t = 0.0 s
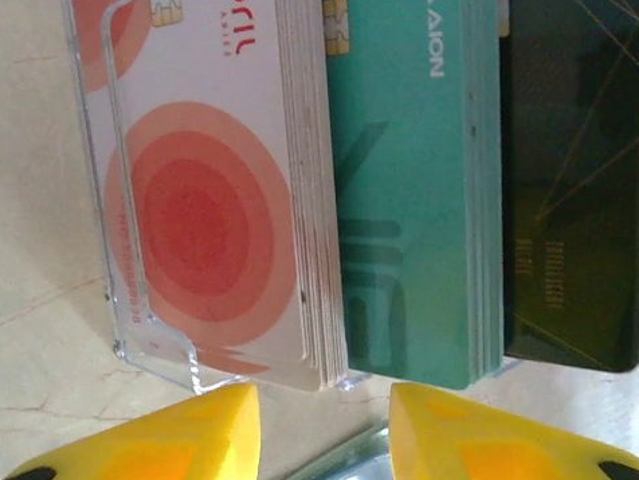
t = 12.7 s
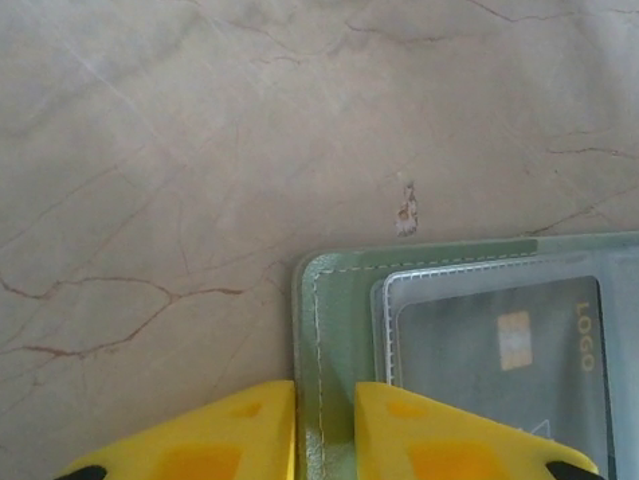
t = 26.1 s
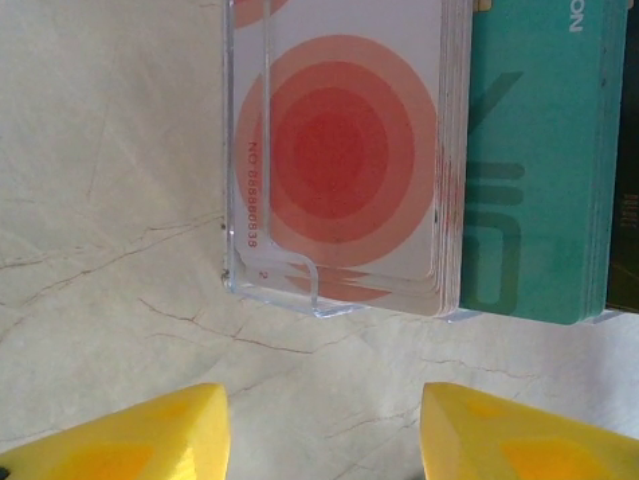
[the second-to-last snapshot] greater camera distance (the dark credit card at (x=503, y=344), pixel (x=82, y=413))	the dark credit card at (x=503, y=344)
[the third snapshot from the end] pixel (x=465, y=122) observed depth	97 millimeters
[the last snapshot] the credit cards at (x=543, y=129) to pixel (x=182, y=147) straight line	85 millimeters
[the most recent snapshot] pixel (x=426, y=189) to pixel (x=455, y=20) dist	37 millimeters
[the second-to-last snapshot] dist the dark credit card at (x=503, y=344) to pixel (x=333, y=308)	41 millimeters
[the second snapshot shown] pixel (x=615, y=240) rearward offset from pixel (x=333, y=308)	36 millimeters
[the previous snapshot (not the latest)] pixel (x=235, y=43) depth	91 millimeters
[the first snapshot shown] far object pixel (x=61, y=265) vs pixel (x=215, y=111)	pixel (x=61, y=265)
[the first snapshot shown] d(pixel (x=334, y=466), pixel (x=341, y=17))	152 millimeters
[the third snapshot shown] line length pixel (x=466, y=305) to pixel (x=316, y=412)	70 millimeters
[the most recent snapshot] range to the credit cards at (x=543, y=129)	116 millimeters
